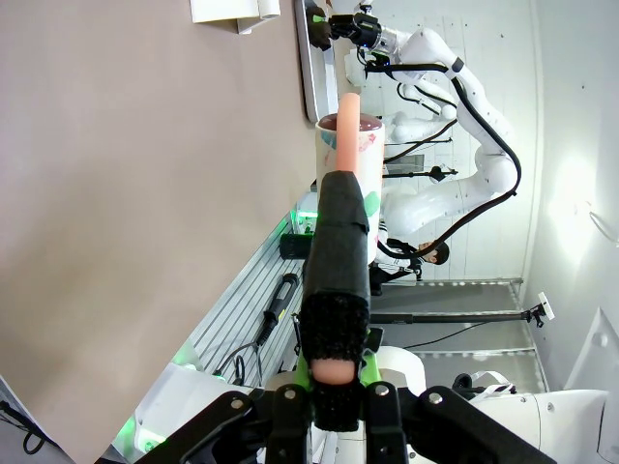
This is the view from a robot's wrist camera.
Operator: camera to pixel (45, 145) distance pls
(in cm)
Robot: Approx. 19.1cm.
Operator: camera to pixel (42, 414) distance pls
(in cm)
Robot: Approx. 17.1cm.
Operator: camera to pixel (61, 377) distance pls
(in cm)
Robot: Approx. 19.6cm.
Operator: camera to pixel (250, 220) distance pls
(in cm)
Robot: Approx. 52.1cm.
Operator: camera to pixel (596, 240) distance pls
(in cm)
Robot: Approx. 220.3cm.
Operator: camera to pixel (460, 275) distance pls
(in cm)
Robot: Approx. 448.7cm.
